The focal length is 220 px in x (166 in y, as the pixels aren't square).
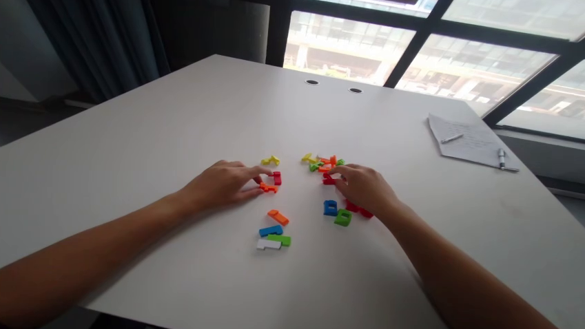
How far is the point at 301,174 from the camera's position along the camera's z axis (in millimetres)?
484

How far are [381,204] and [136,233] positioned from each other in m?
0.347

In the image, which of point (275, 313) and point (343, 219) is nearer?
point (275, 313)

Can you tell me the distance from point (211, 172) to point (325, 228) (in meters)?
0.235

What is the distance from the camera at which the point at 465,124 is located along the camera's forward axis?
84.5 centimetres

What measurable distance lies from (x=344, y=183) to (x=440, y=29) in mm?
1563

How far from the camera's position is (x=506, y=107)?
63.48 inches

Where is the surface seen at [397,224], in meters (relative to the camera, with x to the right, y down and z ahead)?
(0.152, 0.117, 0.313)

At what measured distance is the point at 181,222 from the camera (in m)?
0.294

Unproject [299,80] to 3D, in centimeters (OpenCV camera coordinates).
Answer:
(3.2, -57.1, 116.7)

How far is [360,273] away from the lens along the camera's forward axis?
313 millimetres

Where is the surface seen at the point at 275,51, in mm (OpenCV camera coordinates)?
(-114, -989, 1506)

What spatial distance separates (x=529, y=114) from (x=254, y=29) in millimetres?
2174

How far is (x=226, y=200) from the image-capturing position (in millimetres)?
333

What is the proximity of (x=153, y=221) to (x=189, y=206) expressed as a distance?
5.1 cm

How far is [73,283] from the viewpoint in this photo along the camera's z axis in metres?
0.228

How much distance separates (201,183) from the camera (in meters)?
0.329

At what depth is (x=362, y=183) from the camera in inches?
14.11

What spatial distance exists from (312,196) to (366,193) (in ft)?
0.381
